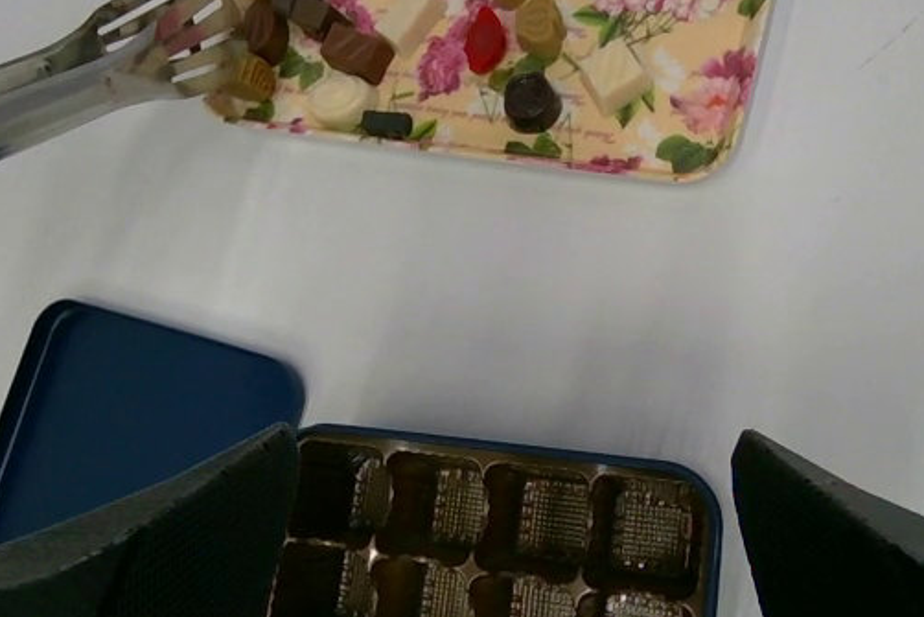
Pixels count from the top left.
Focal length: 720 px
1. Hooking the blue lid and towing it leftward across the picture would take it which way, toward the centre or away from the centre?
Away from the centre
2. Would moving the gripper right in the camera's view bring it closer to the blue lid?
No
